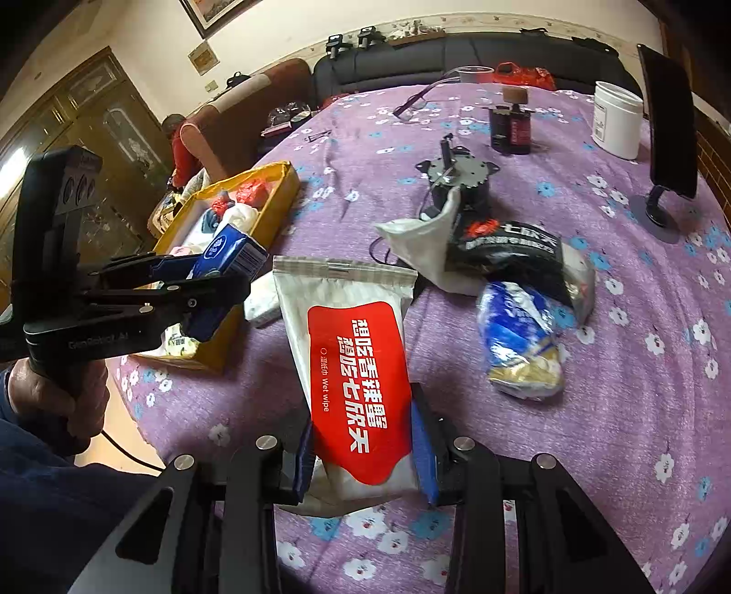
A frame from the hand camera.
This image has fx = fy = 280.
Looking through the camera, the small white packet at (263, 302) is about 0.25 m away.
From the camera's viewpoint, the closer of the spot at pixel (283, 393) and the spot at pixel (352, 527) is the spot at pixel (352, 527).
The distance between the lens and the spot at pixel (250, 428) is 0.20 m.
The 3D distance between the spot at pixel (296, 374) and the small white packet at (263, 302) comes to 0.08 m.
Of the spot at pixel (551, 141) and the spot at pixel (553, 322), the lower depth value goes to the spot at pixel (553, 322).
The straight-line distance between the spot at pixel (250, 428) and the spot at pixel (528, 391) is 0.20 m.
